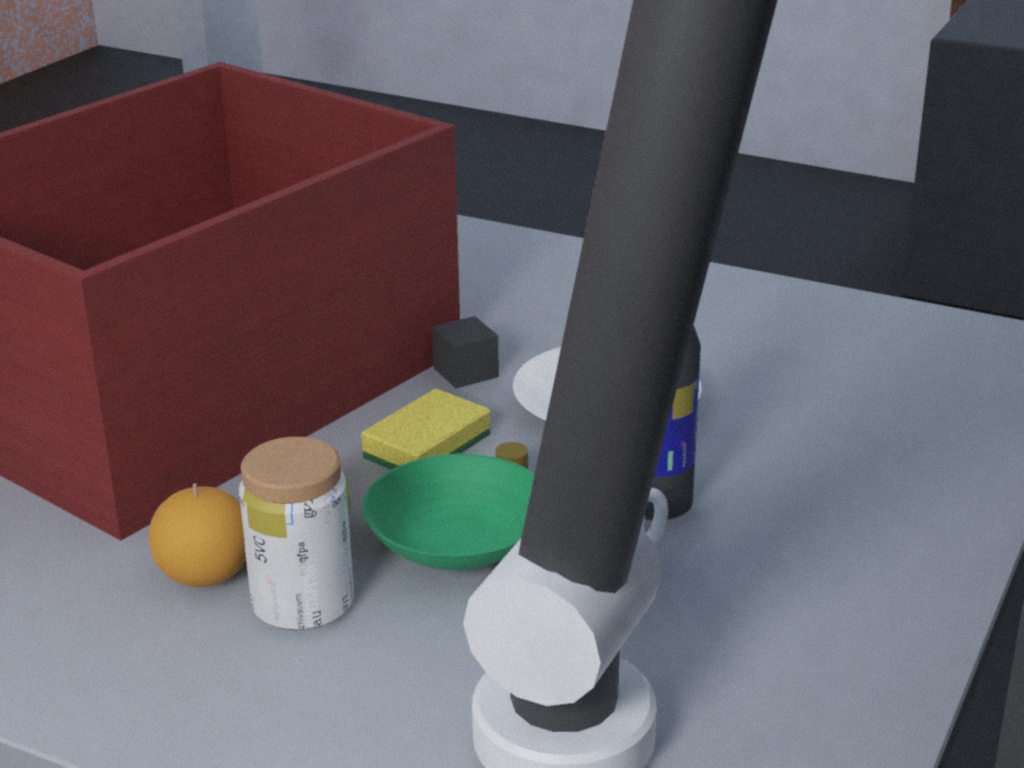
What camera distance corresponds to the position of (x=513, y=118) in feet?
12.897

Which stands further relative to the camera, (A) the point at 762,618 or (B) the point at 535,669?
(A) the point at 762,618

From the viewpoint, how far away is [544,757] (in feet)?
3.199

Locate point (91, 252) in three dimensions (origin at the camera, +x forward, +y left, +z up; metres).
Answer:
(1.508, 0.390, 0.122)

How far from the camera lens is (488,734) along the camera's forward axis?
0.995m

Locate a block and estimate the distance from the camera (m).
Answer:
(465, 352), 1.436 m

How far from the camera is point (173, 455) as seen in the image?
4.132 ft

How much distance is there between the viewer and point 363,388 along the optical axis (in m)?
1.418

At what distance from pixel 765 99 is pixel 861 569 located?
256.0 centimetres

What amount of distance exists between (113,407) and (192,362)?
7.7cm

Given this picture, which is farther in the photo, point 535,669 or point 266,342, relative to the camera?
point 266,342

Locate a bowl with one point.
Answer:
(450, 509)

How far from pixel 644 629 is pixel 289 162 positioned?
64.1 cm

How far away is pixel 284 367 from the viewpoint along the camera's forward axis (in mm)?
1330

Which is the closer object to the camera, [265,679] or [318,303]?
[265,679]

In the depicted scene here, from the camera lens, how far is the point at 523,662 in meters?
0.957

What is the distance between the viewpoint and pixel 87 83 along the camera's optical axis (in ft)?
13.788

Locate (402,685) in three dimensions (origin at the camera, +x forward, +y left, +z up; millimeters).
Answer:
(1088, 73, -202)

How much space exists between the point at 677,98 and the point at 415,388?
71.3 centimetres
